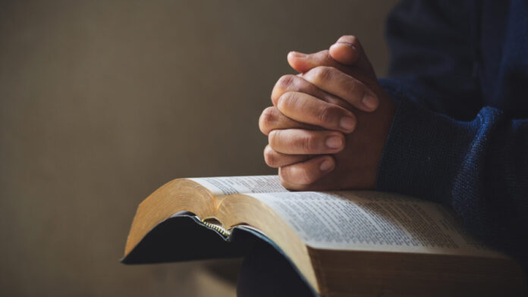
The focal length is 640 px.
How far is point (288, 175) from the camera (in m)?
0.506
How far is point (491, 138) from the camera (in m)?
0.466
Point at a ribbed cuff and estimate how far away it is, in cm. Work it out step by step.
Position in the image: (423, 151)
Edge pixels: (419, 195), (426, 109)
Apparent size = √((426 − 419)² + (195 − 109)²) = 86 px
Real size ≈ 6.6 cm
Distance = focal length × real size / apparent size = 640 × 6.6 / 86 = 49.1 cm
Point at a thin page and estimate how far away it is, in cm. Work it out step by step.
Position in the image: (372, 223)
Edge pixels: (252, 195), (498, 254)
Apparent size = √((498 − 252)² + (254 − 195)²) = 253 px
Real size ≈ 16.9 cm
Distance = focal length × real size / apparent size = 640 × 16.9 / 253 = 42.8 cm
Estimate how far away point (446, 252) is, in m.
0.414
